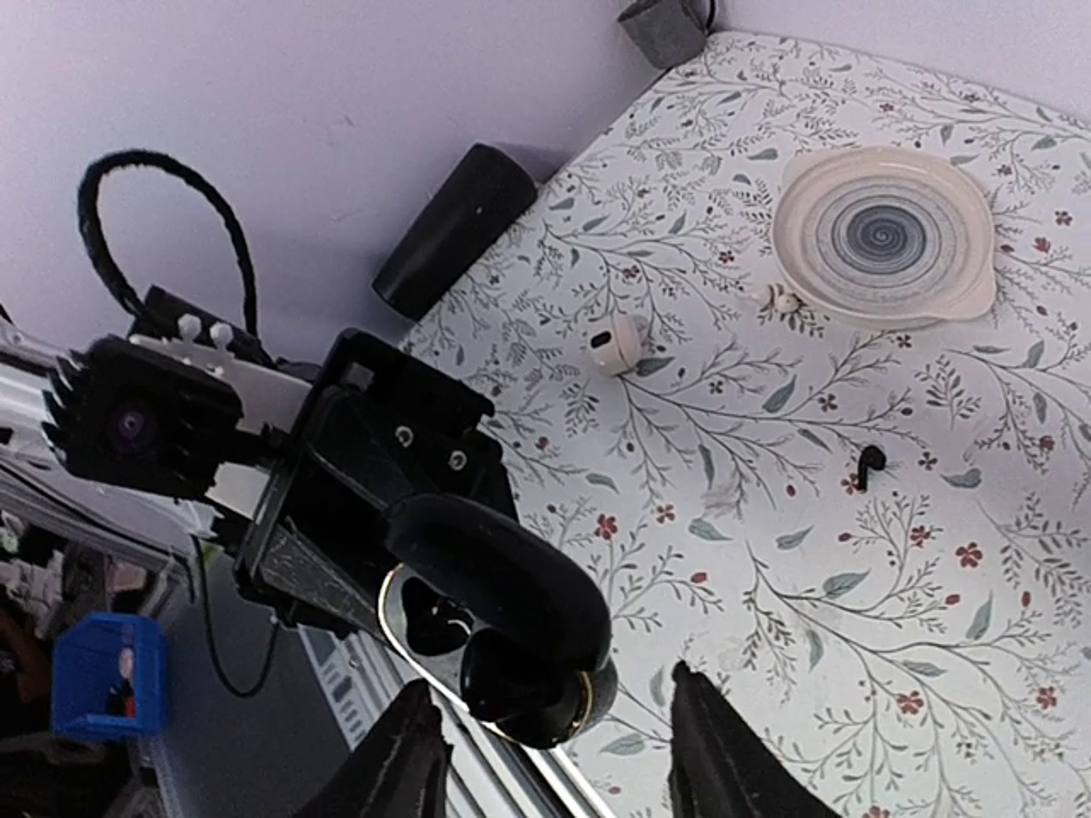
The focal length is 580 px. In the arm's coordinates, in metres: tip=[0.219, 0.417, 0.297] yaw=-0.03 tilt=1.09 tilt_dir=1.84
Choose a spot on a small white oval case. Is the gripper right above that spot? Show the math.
Small white oval case: pixel (614, 345)
Where the gripper would land: (555, 702)
Error right in the image ≈ -0.080 m (measured parallel to the ground, though from here the point appears right of the landing spot)
Error up in the image ≈ 0.285 m
Image right, in the arm's axes = (cos(yaw), sin(yaw)) = (cos(-0.03), sin(-0.03)) = (1.000, -0.030)
Image up, in the arm's axes = (-sin(yaw), cos(yaw)) = (0.030, 1.000)
Move = error right × image right + error up × image up = -0.080 × (1.000, -0.030) + 0.285 × (0.030, 1.000) = (-0.071, 0.287) m
New position = tip + move = (0.219, 0.417) + (-0.071, 0.287) = (0.148, 0.704) m
Length of the move = √((-0.071)² + 0.287²) = 0.296 m
Lined up (within 0.02 m)? 0.296 ≥ 0.02, so no
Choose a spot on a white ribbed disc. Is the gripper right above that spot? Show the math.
White ribbed disc: pixel (883, 236)
Where the gripper would land: (555, 702)
Error right in the image ≈ 0.157 m
Error up in the image ≈ 0.316 m
Image right, in the arm's axes = (cos(yaw), sin(yaw)) = (cos(-0.03), sin(-0.03)) = (1.000, -0.030)
Image up, in the arm's axes = (-sin(yaw), cos(yaw)) = (0.030, 1.000)
Move = error right × image right + error up × image up = 0.157 × (1.000, -0.030) + 0.316 × (0.030, 1.000) = (0.166, 0.311) m
New position = tip + move = (0.219, 0.417) + (0.166, 0.311) = (0.385, 0.728) m
Length of the move = √(0.166² + 0.311²) = 0.353 m
Lined up (within 0.02 m)? 0.353 ≥ 0.02, so no
